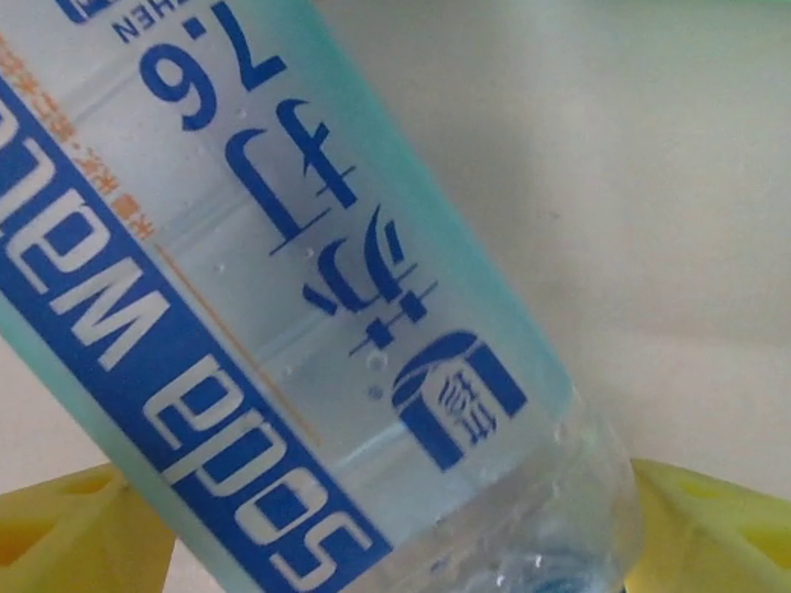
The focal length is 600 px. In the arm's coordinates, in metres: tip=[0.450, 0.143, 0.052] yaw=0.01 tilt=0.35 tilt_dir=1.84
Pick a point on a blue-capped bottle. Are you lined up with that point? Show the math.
Blue-capped bottle: at (158, 179)
Going straight down, the gripper lands at: (395, 487)
Error right in the image ≈ -0.024 m
Error up in the image ≈ 0.047 m
Image right, in the arm's axes = (cos(yaw), sin(yaw)) = (cos(0.01), sin(0.01)) = (1.000, 0.010)
Image up, in the arm's axes = (-sin(yaw), cos(yaw)) = (-0.010, 1.000)
Move = error right × image right + error up × image up = -0.024 × (1.000, 0.010) + 0.047 × (-0.010, 1.000) = (-0.024, 0.047) m
New position = tip + move = (0.450, 0.143) + (-0.024, 0.047) = (0.426, 0.190) m
Length of the move = √((-0.024)² + 0.047²) = 0.053 m
Lined up (within 0.02 m)? 0.053 ≥ 0.02, so no
